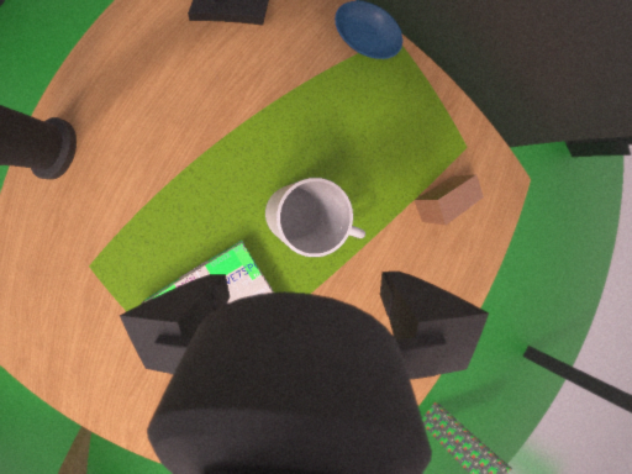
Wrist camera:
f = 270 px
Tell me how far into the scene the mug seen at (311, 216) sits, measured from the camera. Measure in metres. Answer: 0.367 m
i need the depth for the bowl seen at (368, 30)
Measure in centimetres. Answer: 35.4 cm
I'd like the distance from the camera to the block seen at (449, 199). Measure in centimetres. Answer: 36.8 cm
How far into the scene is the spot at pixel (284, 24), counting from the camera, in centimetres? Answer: 32.4 cm
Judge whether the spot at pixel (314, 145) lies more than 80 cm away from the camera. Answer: no
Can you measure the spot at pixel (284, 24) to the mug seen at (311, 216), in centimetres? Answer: 30.3 cm
